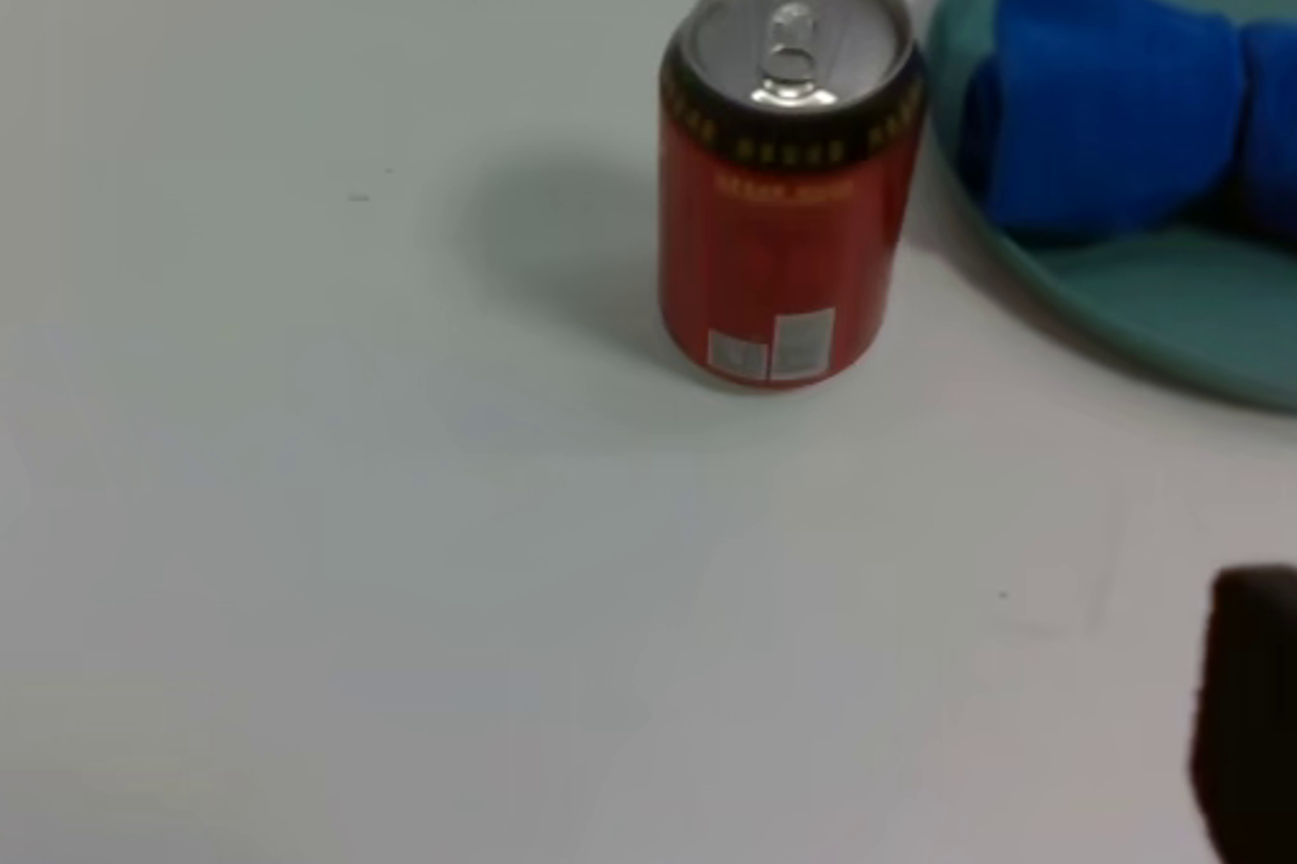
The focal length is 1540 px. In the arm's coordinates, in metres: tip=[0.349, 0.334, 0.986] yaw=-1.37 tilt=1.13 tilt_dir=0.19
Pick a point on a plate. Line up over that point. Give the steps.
Plate: at (1181, 322)
Going straight down, the gripper lands: below the picture
Error right in the picture ≈ 0.208 m
Error up in the picture ≈ 0.242 m
Picture right, in the arm's axes = (cos(yaw), sin(yaw)) = (cos(-1.37), sin(-1.37)) = (0.199, -0.980)
Picture up, in the arm's axes = (-sin(yaw), cos(yaw)) = (0.980, 0.199)
Move = error right × picture right + error up × picture up = 0.208 × (0.199, -0.980) + 0.242 × (0.980, 0.199) = (0.279, -0.156) m
New position = tip + move = (0.349, 0.334) + (0.279, -0.156) = (0.628, 0.178) m
Length of the move = √(0.279² + (-0.156)²) = 0.320 m
Lined up before the move (within 0.02 m)? 0.320 ≥ 0.02, so no
